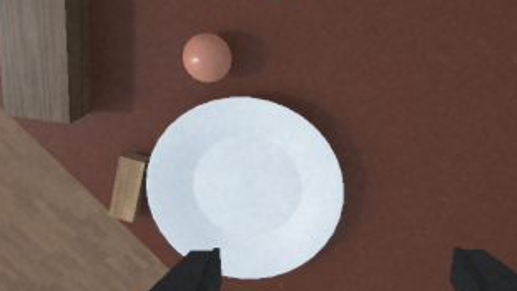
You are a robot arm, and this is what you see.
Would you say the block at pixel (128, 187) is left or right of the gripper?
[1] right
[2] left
[2]
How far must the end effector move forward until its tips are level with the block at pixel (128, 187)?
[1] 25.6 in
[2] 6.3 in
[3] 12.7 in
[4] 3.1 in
[3]
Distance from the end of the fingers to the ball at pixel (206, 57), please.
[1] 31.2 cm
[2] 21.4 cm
[1]
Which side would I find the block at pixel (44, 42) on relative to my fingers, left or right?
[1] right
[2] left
[2]
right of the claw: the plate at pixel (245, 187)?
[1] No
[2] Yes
[1]
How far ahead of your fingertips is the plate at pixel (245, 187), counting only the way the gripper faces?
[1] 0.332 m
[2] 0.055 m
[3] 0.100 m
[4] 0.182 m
[1]
